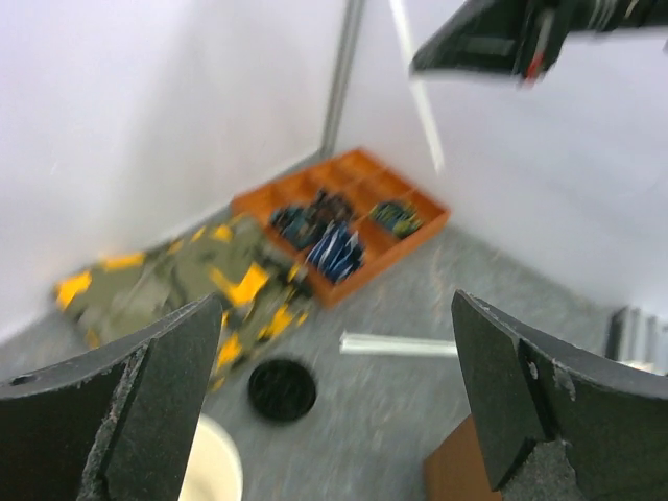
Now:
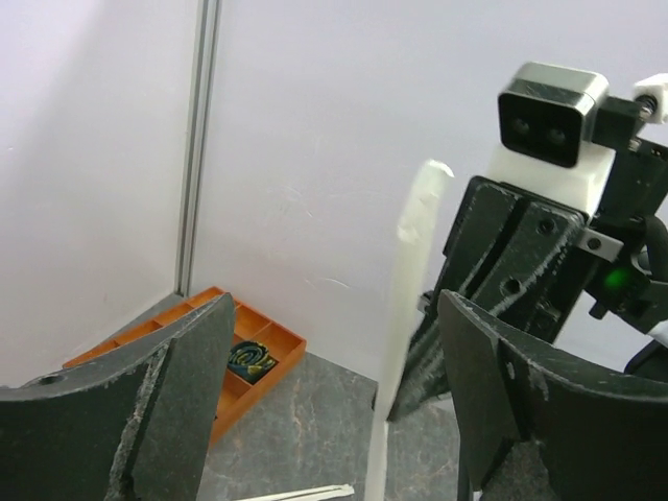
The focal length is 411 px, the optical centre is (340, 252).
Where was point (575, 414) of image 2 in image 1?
on the gripper
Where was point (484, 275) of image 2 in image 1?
moved
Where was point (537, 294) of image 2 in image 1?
moved
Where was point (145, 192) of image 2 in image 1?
[307, 34]
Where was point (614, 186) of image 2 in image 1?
out of view
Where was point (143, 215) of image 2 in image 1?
[303, 60]
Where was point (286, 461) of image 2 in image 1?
[426, 316]
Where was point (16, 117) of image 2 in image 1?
out of view
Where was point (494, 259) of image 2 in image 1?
moved
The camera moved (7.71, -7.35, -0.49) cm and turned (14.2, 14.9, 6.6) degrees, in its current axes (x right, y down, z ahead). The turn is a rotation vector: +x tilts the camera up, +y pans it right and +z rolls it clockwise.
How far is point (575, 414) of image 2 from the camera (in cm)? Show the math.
In image 1: it moves with the camera, so can't triangulate
Estimated depth ~ 6.2 cm
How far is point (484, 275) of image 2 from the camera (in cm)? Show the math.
In image 1: it moved, so can't triangulate
Estimated depth ~ 20.4 cm
